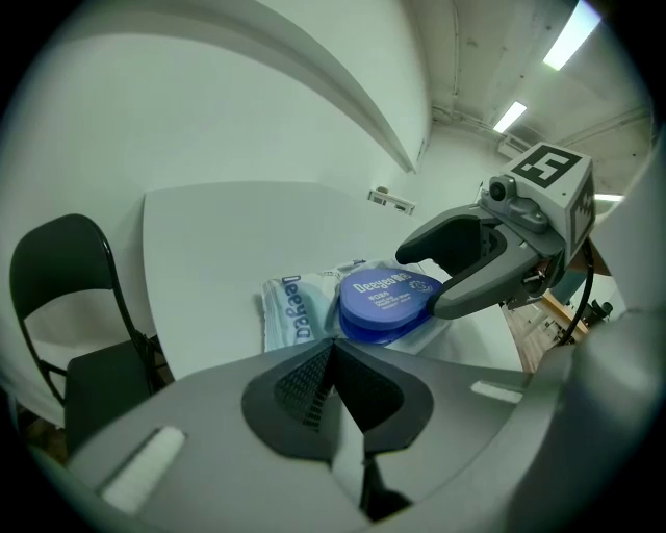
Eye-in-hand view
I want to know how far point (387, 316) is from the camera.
4.5 inches.
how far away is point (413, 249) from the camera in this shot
6.0 inches.
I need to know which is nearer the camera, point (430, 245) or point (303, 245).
Point (430, 245).
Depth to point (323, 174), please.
41.8 inches.
